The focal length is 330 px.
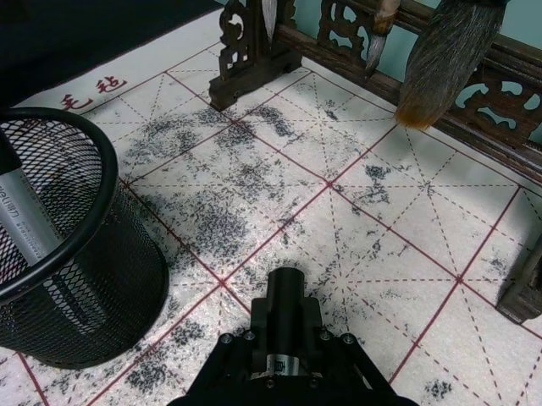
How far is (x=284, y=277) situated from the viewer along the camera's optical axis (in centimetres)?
15.8

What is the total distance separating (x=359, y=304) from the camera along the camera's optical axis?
0.611 ft

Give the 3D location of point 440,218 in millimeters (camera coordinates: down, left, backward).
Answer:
(10, -113, -219)

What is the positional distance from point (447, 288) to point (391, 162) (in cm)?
9.8

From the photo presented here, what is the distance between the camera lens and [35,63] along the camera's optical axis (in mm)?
315

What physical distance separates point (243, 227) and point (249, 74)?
0.14 metres

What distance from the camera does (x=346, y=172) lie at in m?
0.24

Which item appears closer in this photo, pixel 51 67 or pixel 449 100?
pixel 449 100

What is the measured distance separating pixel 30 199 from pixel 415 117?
187 millimetres

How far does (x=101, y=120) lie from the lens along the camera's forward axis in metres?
0.27

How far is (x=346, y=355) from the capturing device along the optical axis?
127mm

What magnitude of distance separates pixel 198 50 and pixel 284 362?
29.8 cm

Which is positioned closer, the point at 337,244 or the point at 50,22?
the point at 337,244

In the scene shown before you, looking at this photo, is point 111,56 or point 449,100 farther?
point 111,56

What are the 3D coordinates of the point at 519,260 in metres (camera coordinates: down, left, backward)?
(0.035, -0.153, -0.202)

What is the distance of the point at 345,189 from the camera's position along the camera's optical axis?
232mm

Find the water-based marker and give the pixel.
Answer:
(286, 299)

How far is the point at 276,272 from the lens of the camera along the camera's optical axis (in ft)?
0.53
